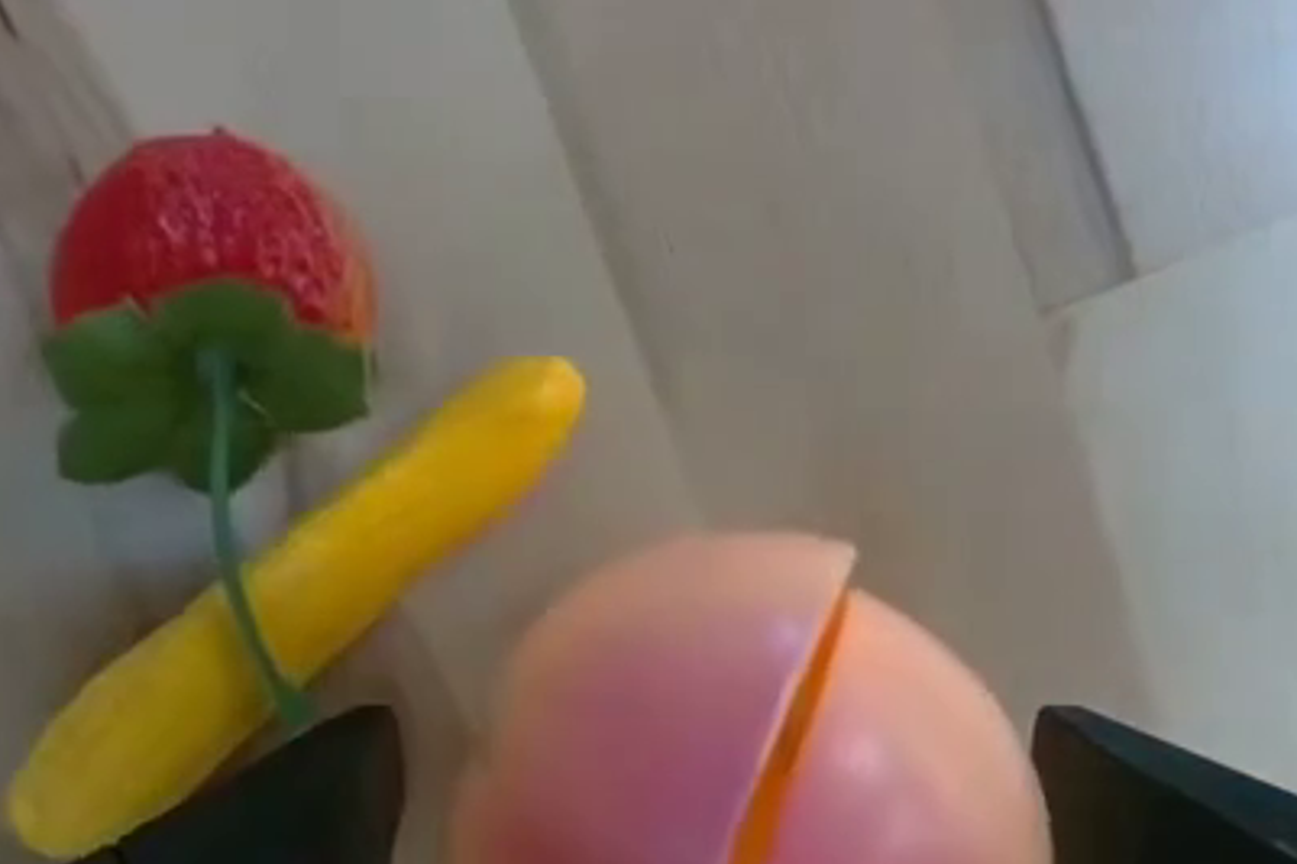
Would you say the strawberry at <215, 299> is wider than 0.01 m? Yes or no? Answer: yes
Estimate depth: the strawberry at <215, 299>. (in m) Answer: ~0.084 m
